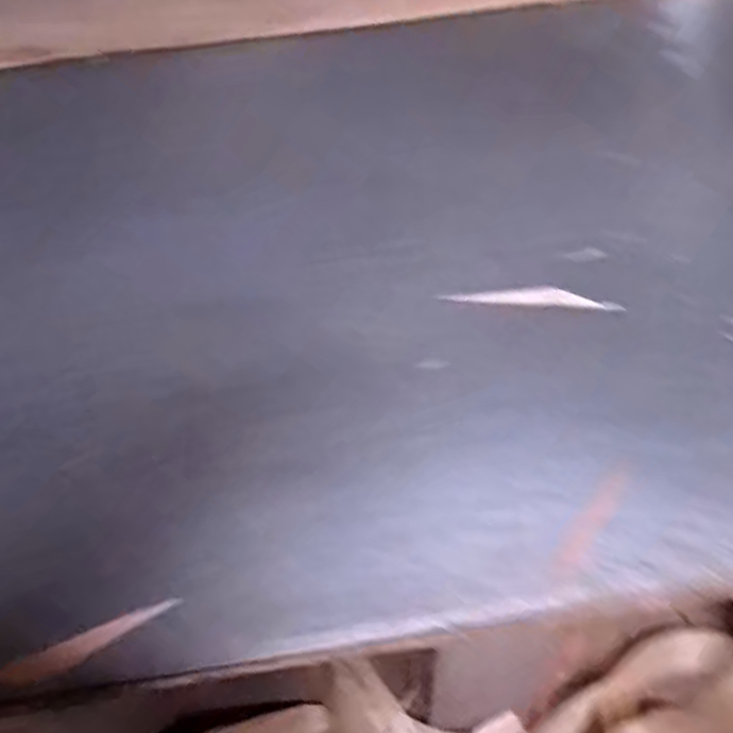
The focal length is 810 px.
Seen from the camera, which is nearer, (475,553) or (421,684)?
(475,553)

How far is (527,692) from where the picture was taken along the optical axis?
54.03 inches

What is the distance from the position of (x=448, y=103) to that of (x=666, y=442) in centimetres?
73.3

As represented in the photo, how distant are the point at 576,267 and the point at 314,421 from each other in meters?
0.407

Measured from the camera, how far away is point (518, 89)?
139.8 cm

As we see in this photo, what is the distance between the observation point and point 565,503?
811 millimetres

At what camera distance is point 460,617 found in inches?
28.02

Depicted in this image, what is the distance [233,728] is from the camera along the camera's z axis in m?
1.315

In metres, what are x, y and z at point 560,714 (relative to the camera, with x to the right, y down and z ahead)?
(0.328, 0.589, 1.354)

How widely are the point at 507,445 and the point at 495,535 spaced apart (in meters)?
0.117

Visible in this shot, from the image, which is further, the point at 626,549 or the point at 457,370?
the point at 457,370

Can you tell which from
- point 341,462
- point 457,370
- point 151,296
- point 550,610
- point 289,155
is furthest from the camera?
point 289,155

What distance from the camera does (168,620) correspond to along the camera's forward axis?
70.6 cm

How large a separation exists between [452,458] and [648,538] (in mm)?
204

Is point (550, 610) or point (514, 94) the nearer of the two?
point (550, 610)

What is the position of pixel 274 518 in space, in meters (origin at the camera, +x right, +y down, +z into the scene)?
(-0.089, 0.147, 0.773)

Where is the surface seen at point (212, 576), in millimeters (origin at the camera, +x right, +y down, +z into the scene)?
(-142, 194, 736)

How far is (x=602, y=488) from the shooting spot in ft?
2.704

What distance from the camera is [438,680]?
1375 mm

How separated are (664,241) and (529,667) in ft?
2.480

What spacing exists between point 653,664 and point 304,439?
2.972 ft

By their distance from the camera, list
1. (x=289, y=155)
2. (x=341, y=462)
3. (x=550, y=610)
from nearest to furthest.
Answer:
(x=550, y=610)
(x=341, y=462)
(x=289, y=155)

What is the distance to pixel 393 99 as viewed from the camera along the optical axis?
1.363 m
